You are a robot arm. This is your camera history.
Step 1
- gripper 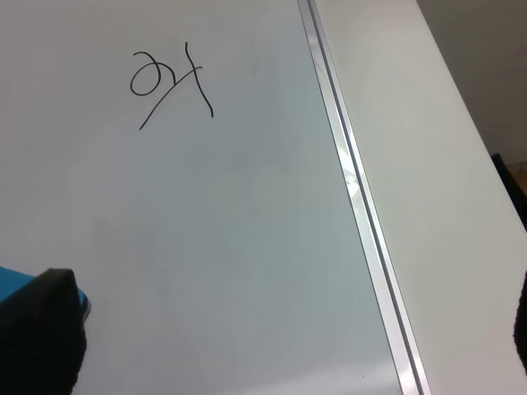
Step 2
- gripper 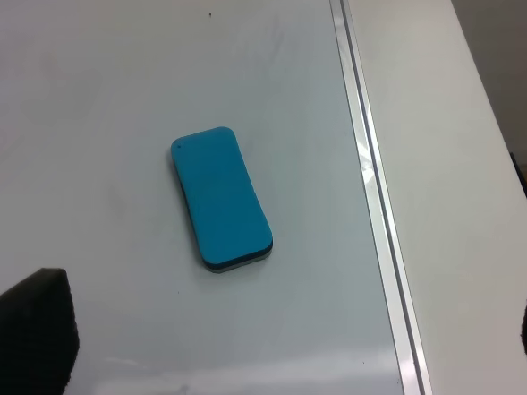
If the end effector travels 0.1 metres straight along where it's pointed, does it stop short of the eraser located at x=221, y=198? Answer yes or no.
yes

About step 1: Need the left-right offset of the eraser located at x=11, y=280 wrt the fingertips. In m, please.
left by 0.201

